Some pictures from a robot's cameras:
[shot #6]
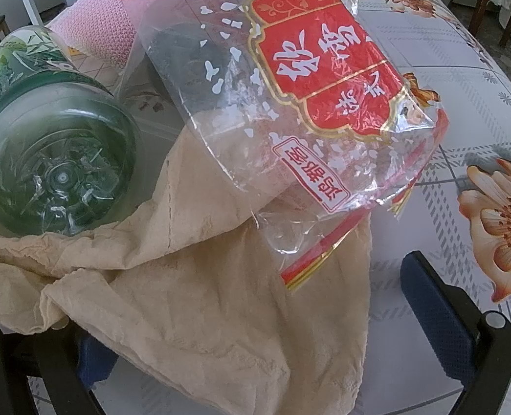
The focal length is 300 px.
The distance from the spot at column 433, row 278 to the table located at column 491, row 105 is 171 mm.
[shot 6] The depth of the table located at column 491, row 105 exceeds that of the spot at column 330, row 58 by 59 mm.
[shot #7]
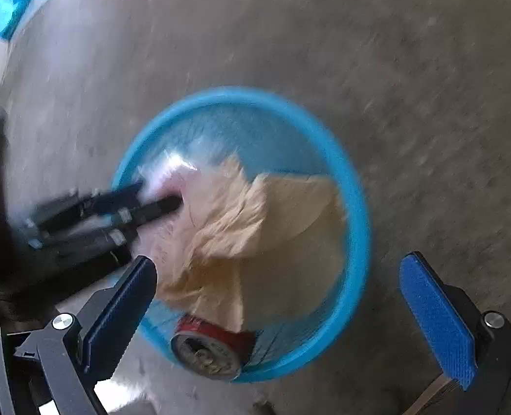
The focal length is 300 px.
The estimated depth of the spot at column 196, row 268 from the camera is 221 mm.
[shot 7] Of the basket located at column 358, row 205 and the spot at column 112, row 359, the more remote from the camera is the basket located at column 358, row 205.
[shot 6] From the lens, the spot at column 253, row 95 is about 100 mm away.
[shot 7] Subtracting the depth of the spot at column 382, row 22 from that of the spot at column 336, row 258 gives -160 mm.
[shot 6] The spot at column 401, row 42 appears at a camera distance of 207 mm.
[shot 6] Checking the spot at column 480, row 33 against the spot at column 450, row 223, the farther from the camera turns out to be the spot at column 480, row 33.
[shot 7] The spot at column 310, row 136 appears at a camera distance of 213 mm.
